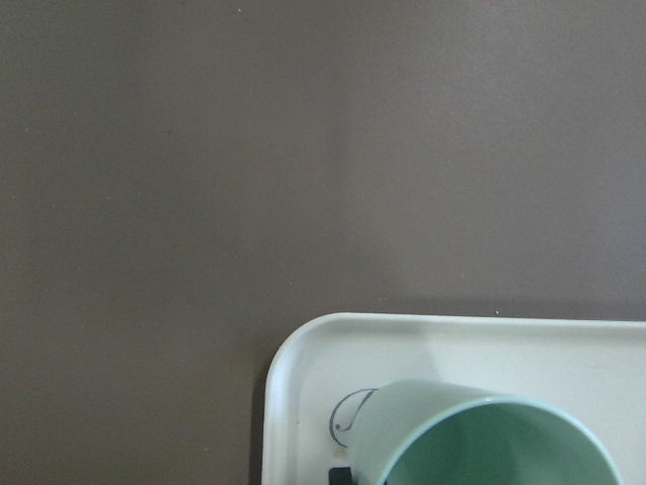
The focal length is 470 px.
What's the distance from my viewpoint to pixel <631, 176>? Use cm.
~23.6 cm
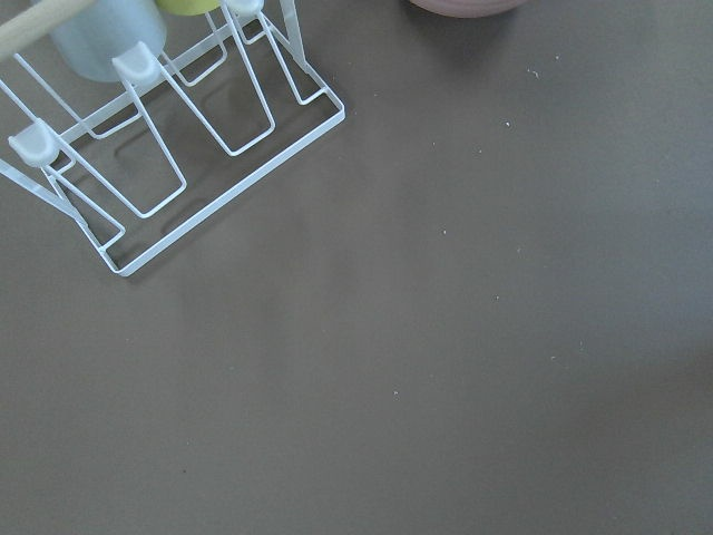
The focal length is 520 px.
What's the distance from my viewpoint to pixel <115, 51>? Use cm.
~33.7 cm
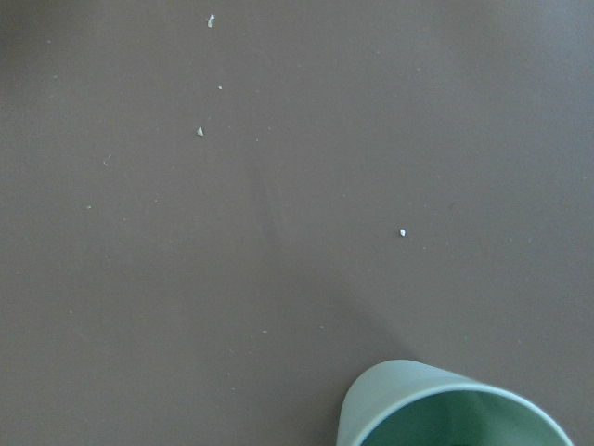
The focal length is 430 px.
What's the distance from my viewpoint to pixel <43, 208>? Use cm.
~21.8 cm
